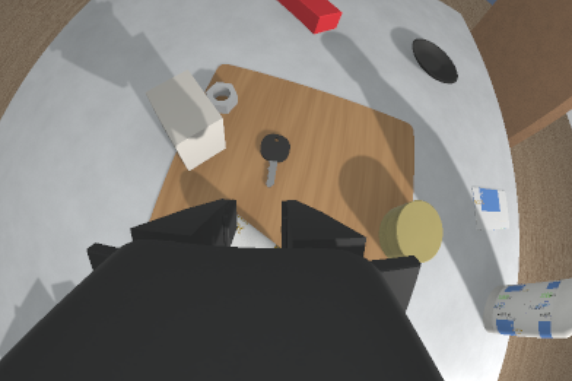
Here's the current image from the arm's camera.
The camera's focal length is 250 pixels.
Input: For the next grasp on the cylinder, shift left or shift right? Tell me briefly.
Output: Easy: right.
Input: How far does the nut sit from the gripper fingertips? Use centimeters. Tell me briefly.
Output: Approximately 15 centimeters.
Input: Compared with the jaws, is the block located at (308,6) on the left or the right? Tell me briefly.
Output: Looks like right.
